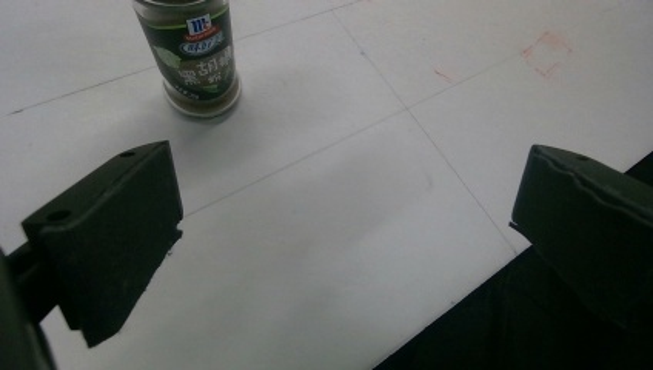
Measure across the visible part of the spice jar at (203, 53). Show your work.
Physical span ~ 3.4 cm
Opposite edges: (156, 60), (232, 50)
Apparent span = sqrt((232 - 156)**2 + (60 - 50)**2) = 77 px
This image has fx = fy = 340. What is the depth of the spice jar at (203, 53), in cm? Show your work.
Distance from the camera = focal length * physical span / apparent span = 340 * 3.4 / 77 = 15.0 cm
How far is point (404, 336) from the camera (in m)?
0.159
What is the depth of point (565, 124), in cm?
22.9
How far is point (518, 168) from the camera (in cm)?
20.9
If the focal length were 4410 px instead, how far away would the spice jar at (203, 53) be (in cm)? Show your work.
Distance from the camera = focal length * physical span / apparent span = 4410 * 3.4 / 77 = 194.7 cm
